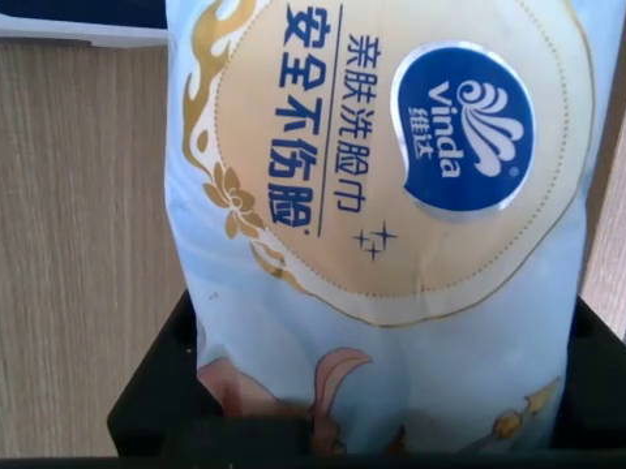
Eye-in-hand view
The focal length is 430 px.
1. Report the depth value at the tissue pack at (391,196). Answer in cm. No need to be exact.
6 cm
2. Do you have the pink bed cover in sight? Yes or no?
No
